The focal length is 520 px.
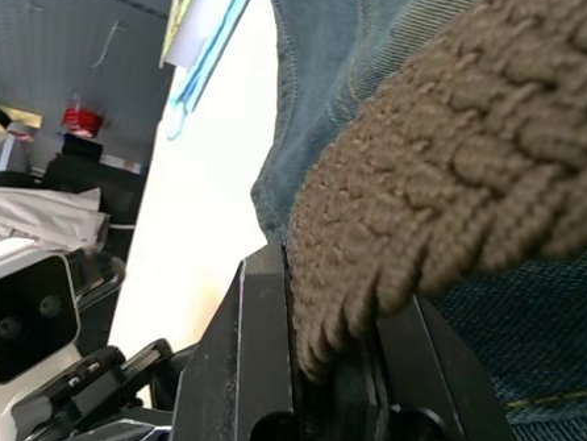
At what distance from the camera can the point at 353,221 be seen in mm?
65

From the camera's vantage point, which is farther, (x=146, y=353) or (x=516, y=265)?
(x=146, y=353)

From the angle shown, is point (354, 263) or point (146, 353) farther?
point (146, 353)

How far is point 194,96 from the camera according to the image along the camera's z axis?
0.53 metres

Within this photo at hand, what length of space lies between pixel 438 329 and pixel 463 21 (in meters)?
0.04

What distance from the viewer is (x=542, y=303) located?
9.9 centimetres

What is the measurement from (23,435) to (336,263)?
14.6 centimetres

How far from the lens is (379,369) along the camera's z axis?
0.207ft

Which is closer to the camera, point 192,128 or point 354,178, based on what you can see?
point 354,178

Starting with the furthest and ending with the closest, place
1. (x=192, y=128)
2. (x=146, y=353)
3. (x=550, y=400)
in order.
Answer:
(x=192, y=128)
(x=146, y=353)
(x=550, y=400)

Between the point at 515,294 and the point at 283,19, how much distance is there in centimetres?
24.0

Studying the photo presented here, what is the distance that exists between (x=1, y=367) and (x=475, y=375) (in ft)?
0.53

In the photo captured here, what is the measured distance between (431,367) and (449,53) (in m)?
0.04

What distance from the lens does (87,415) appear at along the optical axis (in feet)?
0.52

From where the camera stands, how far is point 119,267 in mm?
242

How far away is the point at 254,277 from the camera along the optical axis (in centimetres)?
7.5

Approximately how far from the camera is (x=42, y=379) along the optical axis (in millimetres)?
177

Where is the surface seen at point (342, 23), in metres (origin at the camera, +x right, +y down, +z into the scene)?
(0.022, -0.091, 0.233)

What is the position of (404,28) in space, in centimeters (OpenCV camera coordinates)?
(3.5, -6.3, 16.4)

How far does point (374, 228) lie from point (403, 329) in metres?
0.02

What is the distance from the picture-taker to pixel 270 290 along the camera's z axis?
7.3 centimetres

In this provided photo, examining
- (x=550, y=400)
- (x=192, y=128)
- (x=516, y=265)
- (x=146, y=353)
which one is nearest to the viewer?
(x=516, y=265)

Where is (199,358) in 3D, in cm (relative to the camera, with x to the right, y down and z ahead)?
(-1.3, 1.8, 6.5)
